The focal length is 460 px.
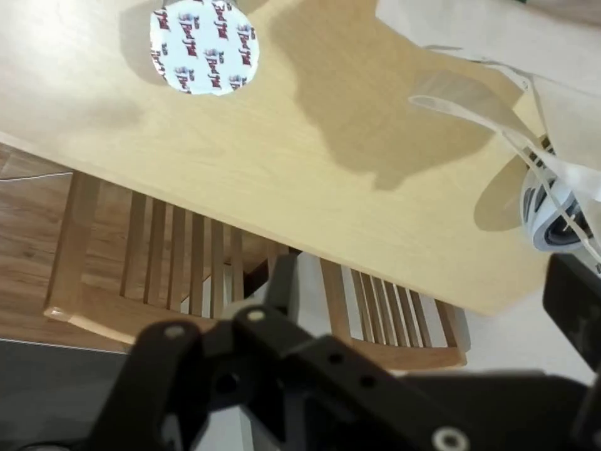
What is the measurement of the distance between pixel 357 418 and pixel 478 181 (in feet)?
2.40

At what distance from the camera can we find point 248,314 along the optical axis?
11.6cm

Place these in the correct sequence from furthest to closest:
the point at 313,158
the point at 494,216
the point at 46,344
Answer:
the point at 46,344 > the point at 494,216 > the point at 313,158

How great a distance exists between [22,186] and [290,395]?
1.57 metres

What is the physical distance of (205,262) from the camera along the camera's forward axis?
99.8 cm

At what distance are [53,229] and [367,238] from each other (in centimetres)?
120.3

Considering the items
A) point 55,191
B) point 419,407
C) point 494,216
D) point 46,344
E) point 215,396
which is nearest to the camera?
point 419,407

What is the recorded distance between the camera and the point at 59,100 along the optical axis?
51.6 centimetres

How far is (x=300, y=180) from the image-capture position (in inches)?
26.37

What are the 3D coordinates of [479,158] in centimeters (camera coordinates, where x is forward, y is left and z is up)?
(69.7, -27.9, 10.5)

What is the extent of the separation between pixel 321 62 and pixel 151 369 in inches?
19.45

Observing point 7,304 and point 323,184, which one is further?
point 7,304

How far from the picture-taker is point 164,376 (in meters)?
0.09

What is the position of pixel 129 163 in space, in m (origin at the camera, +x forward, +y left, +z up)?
(0.594, 0.212, 0.078)

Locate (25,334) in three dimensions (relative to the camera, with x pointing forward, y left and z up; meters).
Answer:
(1.946, 1.097, -0.440)

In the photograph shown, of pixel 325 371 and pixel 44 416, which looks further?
pixel 44 416

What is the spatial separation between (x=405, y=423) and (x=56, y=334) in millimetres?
2196

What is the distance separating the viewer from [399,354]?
1.08 metres

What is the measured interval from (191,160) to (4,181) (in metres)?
1.07

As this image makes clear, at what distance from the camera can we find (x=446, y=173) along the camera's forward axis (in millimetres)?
711

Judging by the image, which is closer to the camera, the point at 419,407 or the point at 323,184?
the point at 419,407

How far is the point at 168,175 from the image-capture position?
2.028ft

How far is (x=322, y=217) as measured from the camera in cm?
73.8
